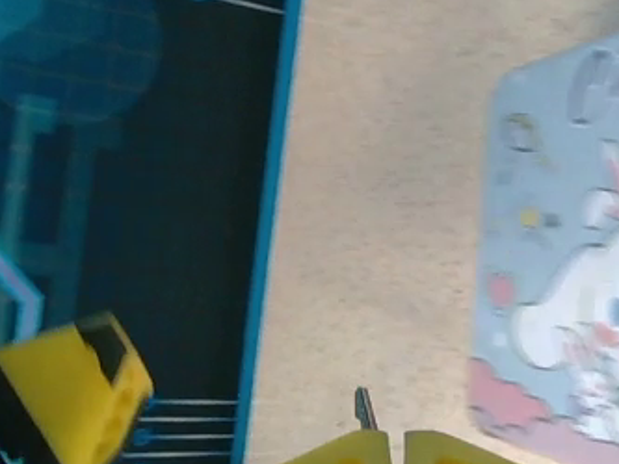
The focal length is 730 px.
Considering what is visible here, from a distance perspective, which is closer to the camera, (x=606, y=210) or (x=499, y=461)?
(x=499, y=461)

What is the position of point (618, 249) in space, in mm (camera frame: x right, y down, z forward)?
(87, 5, 197)

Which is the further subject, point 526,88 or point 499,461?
point 526,88

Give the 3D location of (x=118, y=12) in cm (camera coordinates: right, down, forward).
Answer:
(-19.0, -22.1, 74.1)

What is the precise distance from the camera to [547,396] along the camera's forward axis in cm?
21.9

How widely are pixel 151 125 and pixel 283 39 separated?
170 millimetres

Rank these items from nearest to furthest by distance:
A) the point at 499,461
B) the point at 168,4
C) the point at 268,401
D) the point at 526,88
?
the point at 499,461, the point at 526,88, the point at 268,401, the point at 168,4

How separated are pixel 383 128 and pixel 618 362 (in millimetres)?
346

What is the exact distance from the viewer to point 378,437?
0.088m

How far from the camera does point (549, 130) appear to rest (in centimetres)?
23.0

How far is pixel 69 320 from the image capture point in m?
0.744

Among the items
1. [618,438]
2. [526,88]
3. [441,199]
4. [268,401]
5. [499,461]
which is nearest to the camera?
[499,461]

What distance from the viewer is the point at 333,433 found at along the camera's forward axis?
0.543 meters

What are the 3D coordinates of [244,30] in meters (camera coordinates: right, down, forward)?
(-0.069, -0.217, 0.786)

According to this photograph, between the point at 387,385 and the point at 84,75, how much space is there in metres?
0.453

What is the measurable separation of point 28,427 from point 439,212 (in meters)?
0.253

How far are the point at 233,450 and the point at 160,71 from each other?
40.7cm

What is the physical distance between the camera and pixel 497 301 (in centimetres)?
25.0

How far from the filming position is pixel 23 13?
71.1 centimetres

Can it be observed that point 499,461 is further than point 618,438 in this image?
No

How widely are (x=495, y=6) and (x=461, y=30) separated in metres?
0.035

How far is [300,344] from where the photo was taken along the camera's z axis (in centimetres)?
62.9

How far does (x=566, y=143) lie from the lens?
22.3 cm
